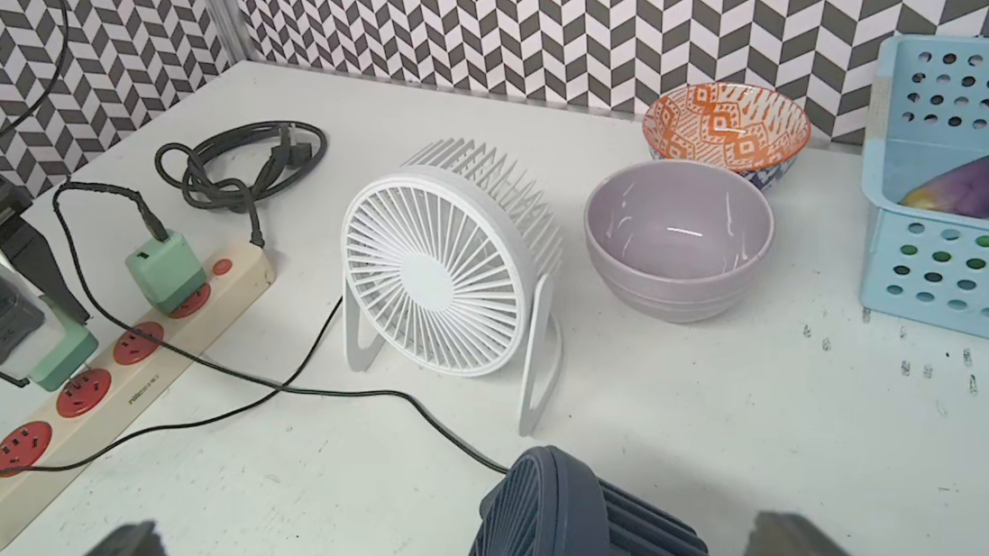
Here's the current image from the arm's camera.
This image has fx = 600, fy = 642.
[request] What's the distance between the gripper's fingertips and the white fan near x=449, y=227? Give it in centimeters.
[reply] roughly 22.9 cm
[request] Looking at the image, how far left or right of the fingertips is the cream power strip? Give it in centimeters.
[reply] Something like 20.1 cm left.
[request] How far left or right should I steer the arm to line up with the green plug near x=167, y=268? Give it in centimeters.
[reply] Something like 18.6 cm left.
[request] What's the camera depth reading for the green plug near x=167, y=268? Give it in centimeters.
[reply] Somewhere near 44.8 cm.
